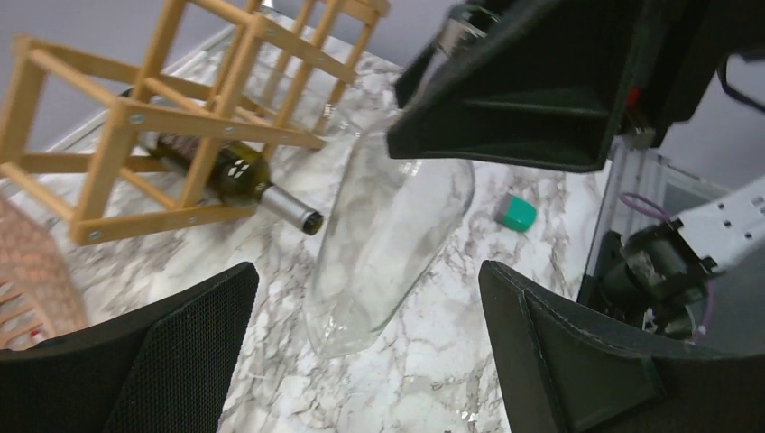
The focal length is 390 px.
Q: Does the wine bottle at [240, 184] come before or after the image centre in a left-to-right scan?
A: before
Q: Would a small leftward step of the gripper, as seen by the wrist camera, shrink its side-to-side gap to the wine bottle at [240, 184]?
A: yes
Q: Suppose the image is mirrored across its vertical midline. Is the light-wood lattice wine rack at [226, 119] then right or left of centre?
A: right
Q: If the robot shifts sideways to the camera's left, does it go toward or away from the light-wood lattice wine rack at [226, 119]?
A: toward
